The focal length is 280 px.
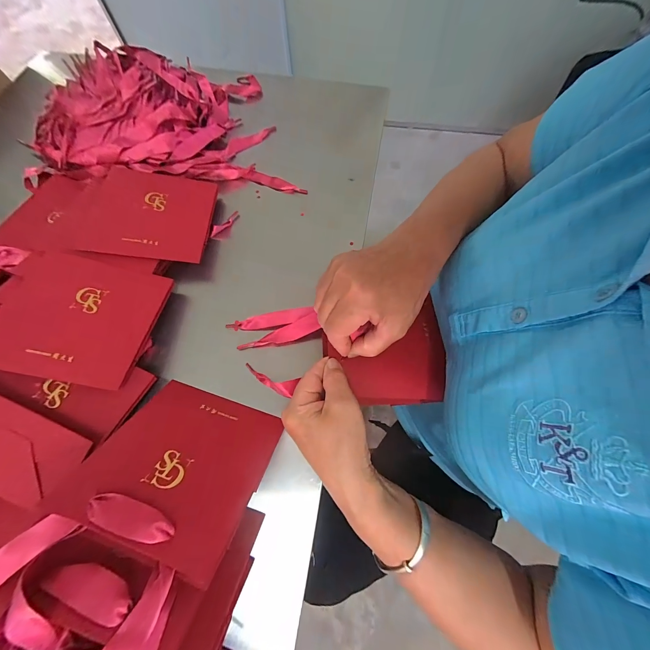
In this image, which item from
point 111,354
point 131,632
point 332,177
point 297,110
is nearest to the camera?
point 131,632

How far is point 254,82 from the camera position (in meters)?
0.51

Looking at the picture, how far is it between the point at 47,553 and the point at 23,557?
1.5cm

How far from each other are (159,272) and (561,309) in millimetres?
397

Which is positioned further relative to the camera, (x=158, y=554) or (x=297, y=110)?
(x=297, y=110)

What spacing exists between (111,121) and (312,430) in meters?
0.51

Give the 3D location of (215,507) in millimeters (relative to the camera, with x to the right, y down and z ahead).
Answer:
(-85, 142, 215)

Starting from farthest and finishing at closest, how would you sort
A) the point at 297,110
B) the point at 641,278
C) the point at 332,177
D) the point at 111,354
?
the point at 297,110
the point at 332,177
the point at 111,354
the point at 641,278

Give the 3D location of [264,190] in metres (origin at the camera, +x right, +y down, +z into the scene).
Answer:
(-0.092, -0.205, 0.421)

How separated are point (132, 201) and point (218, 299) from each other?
16.6 centimetres

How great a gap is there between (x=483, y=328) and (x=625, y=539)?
13.8 centimetres

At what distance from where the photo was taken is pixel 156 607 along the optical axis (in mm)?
174

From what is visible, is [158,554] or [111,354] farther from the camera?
[111,354]

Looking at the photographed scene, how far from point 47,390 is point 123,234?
0.628 feet

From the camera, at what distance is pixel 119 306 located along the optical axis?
1.020 feet

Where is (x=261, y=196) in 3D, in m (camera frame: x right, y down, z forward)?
(-0.097, -0.195, 0.420)

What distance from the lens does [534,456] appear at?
0.17 meters

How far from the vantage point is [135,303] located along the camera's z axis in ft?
1.04

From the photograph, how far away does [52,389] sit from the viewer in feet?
0.91

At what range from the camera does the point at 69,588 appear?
176mm

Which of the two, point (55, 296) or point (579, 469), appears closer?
point (579, 469)

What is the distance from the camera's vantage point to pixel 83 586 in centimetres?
17.8

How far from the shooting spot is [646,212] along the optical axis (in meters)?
0.15
